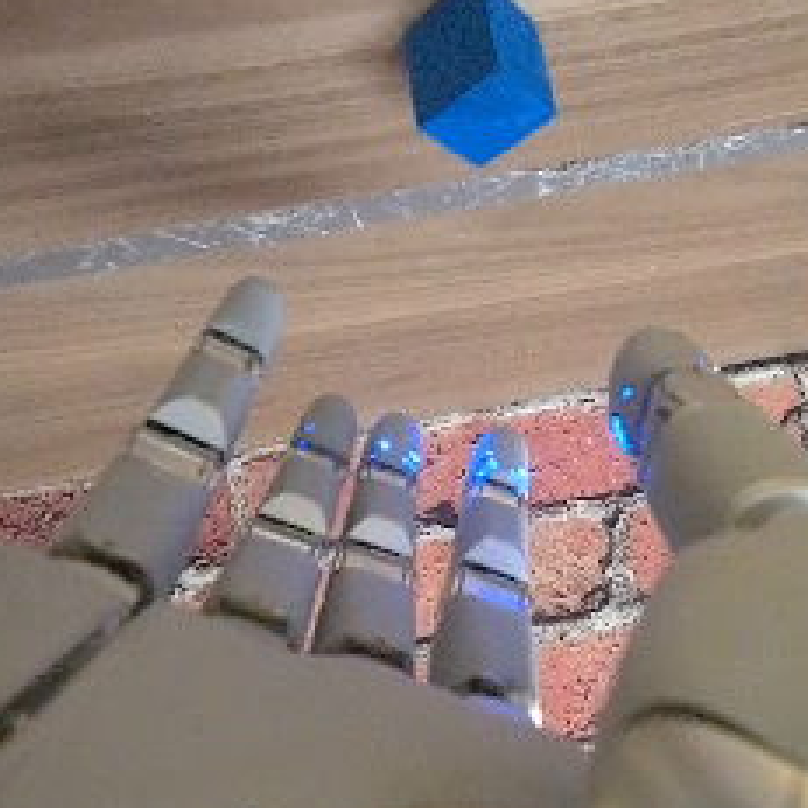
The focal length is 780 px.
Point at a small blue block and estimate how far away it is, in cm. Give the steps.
Pixel: (470, 43)
Edge pixels: (424, 130), (532, 21)
Apparent size = √((532 - 424)² + (130 - 21)²) = 153 px
Real size ≈ 3.7 cm
Distance from the camera = focal length · real size / apparent size = 780 · 3.7 / 153 = 18.9 cm
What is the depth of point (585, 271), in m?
0.35
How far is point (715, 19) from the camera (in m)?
0.21
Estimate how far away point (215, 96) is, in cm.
20.2
